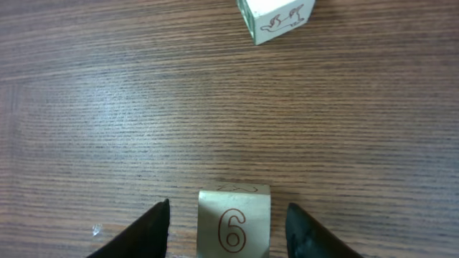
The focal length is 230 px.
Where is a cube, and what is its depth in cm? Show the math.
Location: (234, 203)
Endpoints: (198, 219), (270, 221)
Size in pixels = sqrt((270 - 198)^2 + (221 - 219)^2) = 72 px
Real size: about 2.8 cm
Distance from the camera = focal length * real size / size in pixels = 230 * 2.8 / 72 = 8.9 cm
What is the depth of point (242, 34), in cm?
13.3
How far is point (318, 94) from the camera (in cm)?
12.3
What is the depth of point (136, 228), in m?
0.069
